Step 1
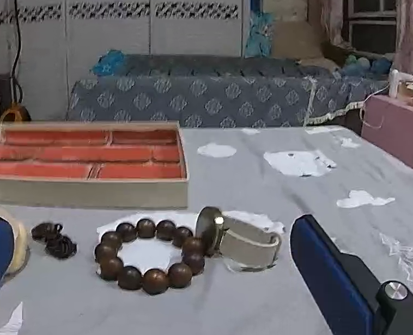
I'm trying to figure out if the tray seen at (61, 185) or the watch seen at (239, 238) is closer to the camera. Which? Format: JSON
{"answer": "watch"}
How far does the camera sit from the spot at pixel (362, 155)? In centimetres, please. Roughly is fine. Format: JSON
{"answer_cm": 51}
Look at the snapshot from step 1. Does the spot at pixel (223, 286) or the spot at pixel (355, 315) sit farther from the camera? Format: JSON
{"answer": "spot at pixel (223, 286)"}
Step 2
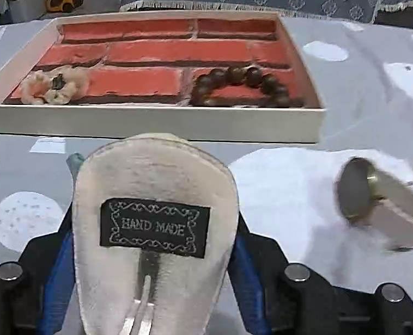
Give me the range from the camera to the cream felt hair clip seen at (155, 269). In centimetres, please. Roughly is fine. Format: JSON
{"answer_cm": 10}
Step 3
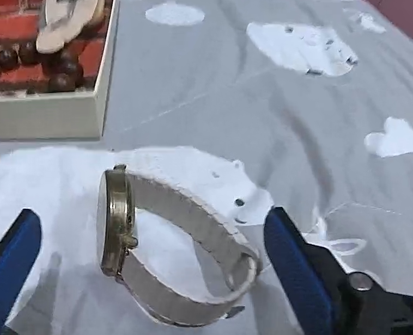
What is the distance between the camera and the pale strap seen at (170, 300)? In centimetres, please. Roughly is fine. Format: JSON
{"answer_cm": 12}
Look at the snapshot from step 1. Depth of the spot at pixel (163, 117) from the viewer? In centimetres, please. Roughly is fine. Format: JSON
{"answer_cm": 164}
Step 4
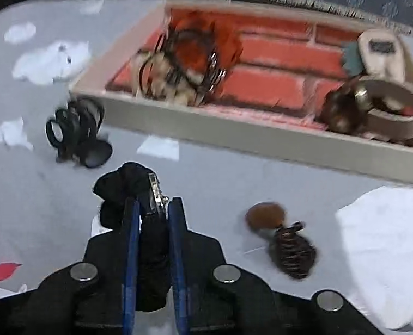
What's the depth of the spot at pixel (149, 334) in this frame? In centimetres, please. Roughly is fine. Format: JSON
{"answer_cm": 17}
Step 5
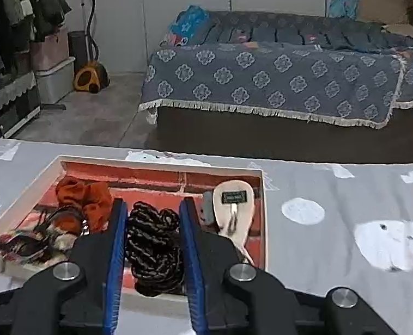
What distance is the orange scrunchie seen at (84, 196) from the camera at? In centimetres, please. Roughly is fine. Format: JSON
{"answer_cm": 42}
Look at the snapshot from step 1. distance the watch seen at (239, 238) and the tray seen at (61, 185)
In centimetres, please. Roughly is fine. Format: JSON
{"answer_cm": 20}
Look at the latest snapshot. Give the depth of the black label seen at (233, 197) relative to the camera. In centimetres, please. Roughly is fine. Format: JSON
{"answer_cm": 43}
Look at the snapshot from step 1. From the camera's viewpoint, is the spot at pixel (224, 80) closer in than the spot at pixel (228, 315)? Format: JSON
{"answer": false}
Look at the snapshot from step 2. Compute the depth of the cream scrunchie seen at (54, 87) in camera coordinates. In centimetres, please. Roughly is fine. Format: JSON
{"answer_cm": 31}
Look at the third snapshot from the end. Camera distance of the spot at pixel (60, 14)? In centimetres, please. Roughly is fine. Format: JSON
{"answer_cm": 25}
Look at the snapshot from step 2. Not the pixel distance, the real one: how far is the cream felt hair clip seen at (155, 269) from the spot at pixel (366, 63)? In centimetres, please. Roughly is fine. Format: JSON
{"answer_cm": 39}
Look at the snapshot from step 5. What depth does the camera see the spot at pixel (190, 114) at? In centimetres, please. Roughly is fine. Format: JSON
{"answer_cm": 159}
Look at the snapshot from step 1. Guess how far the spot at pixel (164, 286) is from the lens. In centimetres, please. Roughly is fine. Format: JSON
{"answer_cm": 24}
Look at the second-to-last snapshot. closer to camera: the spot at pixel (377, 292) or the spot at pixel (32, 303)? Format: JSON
{"answer": "spot at pixel (32, 303)"}
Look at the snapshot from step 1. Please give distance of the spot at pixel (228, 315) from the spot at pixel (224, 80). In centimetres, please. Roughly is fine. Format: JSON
{"answer_cm": 153}
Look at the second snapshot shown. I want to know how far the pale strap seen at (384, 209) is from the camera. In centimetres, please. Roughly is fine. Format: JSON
{"answer_cm": 20}
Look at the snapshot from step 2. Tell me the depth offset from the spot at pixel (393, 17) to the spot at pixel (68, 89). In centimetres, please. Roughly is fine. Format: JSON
{"answer_cm": -115}
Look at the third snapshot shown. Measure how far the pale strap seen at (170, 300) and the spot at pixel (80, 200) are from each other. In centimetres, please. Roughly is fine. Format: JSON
{"answer_cm": 8}
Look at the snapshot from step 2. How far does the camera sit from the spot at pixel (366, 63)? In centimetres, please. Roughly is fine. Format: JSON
{"answer_cm": 38}
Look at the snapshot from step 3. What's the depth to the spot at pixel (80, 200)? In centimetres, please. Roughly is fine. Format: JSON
{"answer_cm": 16}
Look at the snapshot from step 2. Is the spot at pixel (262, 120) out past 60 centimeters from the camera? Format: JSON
{"answer": false}
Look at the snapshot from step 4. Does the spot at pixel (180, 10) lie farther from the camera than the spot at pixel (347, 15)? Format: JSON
{"answer": false}
